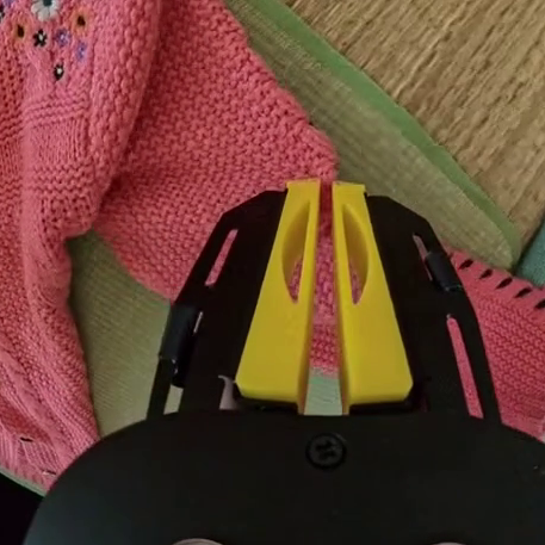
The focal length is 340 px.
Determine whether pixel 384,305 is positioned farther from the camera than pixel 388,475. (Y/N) Y
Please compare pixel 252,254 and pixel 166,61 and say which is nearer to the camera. Pixel 252,254
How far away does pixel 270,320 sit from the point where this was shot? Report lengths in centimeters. Roughly 7.8 cm
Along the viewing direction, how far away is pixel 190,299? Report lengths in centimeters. Roughly 8.4 cm
